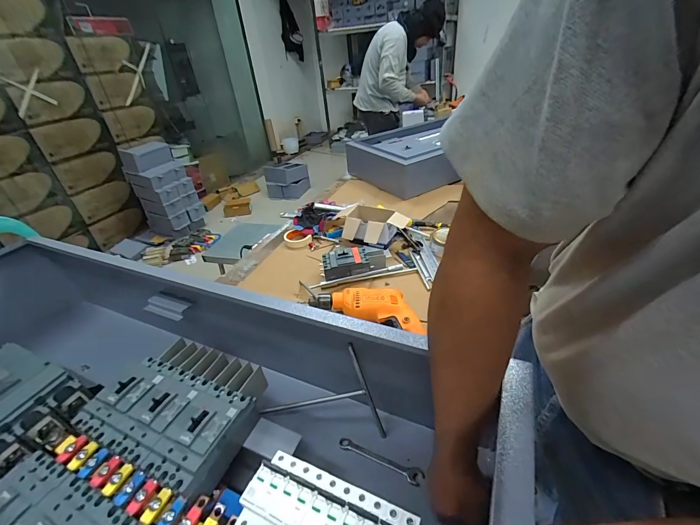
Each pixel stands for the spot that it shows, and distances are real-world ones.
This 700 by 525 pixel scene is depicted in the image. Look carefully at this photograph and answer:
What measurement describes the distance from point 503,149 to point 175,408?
501 millimetres

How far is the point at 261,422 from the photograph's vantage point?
48.2cm

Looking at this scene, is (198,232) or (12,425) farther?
(198,232)

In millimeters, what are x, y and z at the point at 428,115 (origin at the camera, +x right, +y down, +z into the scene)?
(545, -1019, 2212)

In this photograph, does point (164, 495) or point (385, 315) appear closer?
point (164, 495)

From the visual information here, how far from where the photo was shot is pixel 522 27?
0.627 ft

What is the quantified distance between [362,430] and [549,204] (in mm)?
498

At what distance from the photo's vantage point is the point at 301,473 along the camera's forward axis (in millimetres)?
372

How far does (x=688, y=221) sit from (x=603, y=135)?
0.07 meters

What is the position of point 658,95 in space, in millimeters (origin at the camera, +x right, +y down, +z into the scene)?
(145, -79, 151)

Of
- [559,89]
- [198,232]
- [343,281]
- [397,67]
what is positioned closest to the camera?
[559,89]

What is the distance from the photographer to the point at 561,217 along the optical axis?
0.675 feet

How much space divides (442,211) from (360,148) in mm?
500

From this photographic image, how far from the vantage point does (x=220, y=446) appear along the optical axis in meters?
0.41

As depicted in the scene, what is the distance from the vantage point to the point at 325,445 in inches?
21.27

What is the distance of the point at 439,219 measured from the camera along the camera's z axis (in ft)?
4.00

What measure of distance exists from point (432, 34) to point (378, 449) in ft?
8.02

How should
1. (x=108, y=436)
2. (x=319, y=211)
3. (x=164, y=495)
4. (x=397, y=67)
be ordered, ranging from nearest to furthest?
1. (x=164, y=495)
2. (x=108, y=436)
3. (x=319, y=211)
4. (x=397, y=67)

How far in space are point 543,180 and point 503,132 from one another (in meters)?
0.04

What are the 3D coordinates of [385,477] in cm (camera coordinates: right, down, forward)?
(5.4, 33.3, 49.4)

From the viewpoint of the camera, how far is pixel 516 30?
0.19 meters

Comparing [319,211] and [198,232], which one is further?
[198,232]

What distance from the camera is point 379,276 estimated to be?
0.90m
